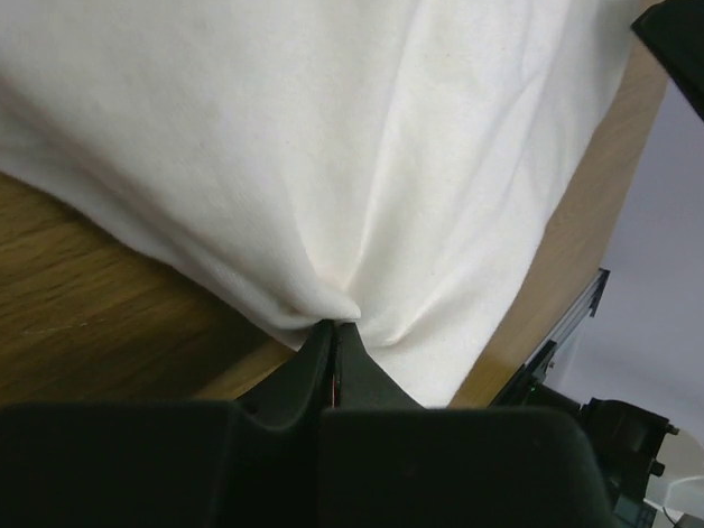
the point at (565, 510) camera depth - 1.1 in
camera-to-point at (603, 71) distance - 8.7 in
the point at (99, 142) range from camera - 3.1 in
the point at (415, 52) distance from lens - 5.3 in
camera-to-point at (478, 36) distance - 5.6 in
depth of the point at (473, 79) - 5.9 in
